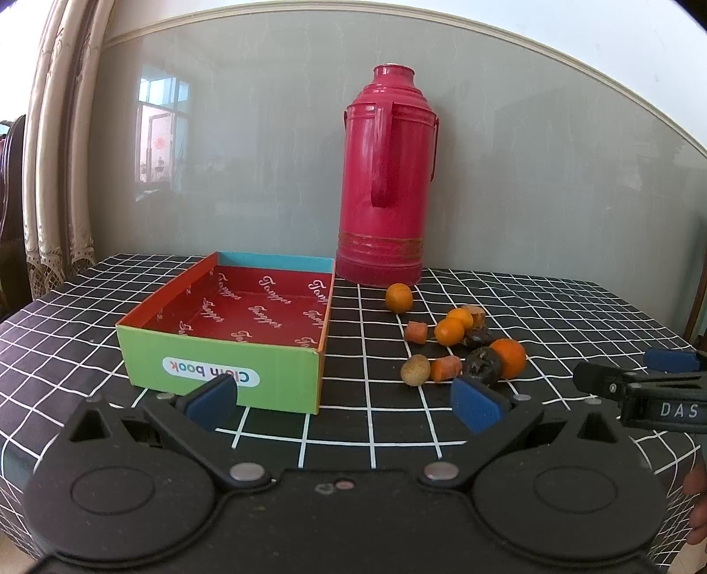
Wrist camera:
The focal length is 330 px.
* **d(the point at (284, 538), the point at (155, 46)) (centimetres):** 84.2
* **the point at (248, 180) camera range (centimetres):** 59.1
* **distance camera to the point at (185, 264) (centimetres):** 55.0
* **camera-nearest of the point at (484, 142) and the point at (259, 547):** point at (259, 547)
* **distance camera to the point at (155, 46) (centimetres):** 47.1
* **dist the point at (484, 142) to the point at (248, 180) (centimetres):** 47.4
